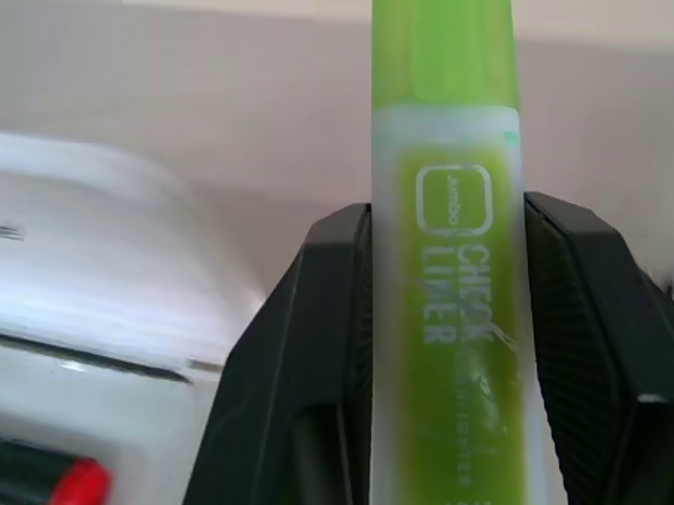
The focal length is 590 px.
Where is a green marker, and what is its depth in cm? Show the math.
Location: (451, 225)
Endpoints: (373, 230), (524, 230)
Span in the image = 524 - 373 = 151 px
Actual span: about 2.2 cm
Distance from the camera = focal length * actual span / span in the image = 590 * 2.2 / 151 = 8.6 cm
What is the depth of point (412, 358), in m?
0.083
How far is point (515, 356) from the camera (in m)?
0.083
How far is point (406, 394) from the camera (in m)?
0.082
